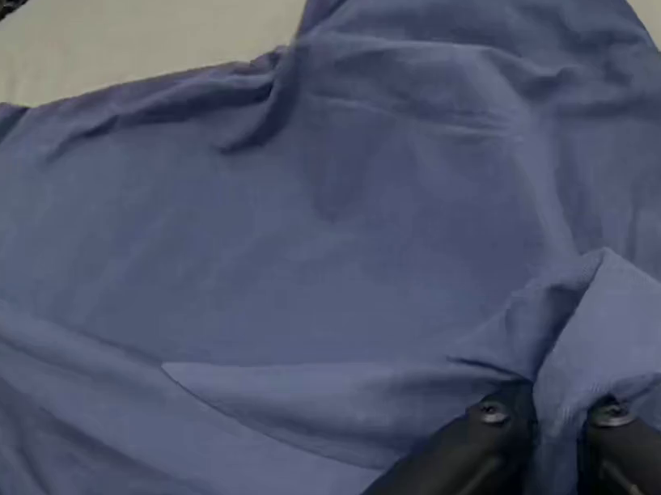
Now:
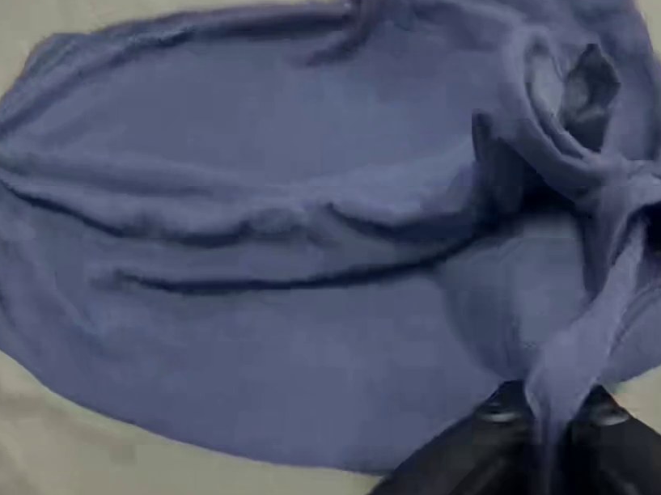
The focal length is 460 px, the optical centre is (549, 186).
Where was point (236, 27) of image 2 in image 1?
[160, 106]
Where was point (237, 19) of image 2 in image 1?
[159, 97]
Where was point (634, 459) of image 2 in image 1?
on the gripper
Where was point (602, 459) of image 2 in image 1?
on the gripper
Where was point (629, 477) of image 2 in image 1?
on the gripper
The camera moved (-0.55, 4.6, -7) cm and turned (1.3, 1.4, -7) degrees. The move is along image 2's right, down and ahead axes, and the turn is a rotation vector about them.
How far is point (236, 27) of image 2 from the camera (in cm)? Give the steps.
In image 1: (160, 106)
Lens distortion: too large to triangulate
Depth ≈ 28.6 cm
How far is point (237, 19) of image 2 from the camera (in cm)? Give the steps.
In image 1: (159, 97)
Lens distortion: too large to triangulate
Depth ≈ 28.6 cm
